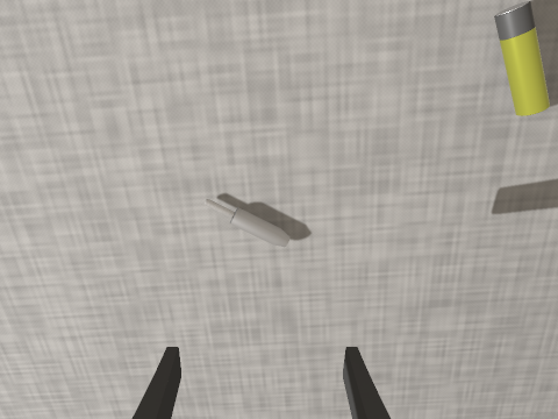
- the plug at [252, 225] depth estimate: 0.21 m
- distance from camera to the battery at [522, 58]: 0.17 m
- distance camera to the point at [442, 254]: 0.23 m
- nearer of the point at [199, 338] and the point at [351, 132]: the point at [351, 132]
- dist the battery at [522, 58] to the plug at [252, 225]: 0.15 m
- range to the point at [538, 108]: 0.18 m
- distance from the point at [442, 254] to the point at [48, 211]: 0.24 m
